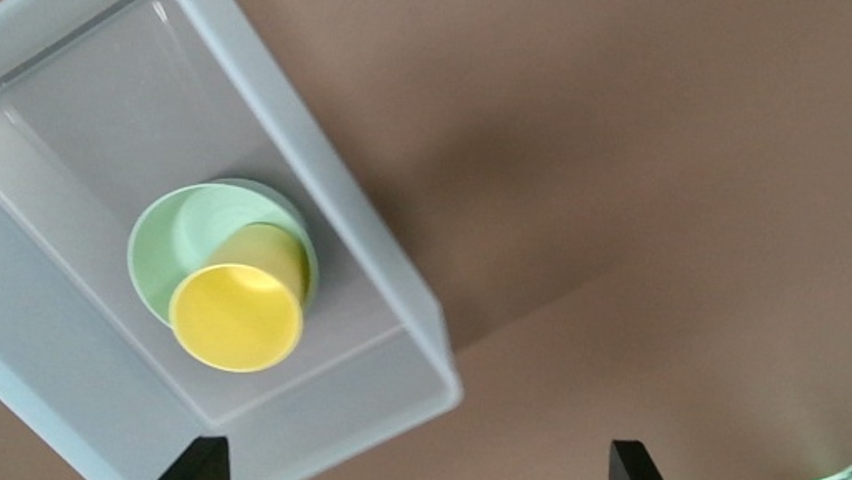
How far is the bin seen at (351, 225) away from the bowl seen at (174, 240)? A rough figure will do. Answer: 17 centimeters.
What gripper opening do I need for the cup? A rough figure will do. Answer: 10 centimeters.
